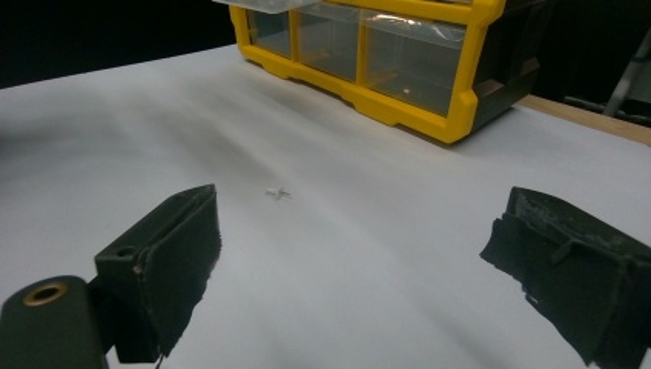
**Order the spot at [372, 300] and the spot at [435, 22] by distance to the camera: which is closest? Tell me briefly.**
The spot at [372, 300], it seems.

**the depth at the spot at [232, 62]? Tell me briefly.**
0.538 metres from the camera.

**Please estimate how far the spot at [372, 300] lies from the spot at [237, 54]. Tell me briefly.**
0.506 metres

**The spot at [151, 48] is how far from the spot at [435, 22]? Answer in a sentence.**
I'd say 0.719 metres.

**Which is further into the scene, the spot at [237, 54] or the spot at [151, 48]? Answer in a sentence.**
The spot at [151, 48] is farther.

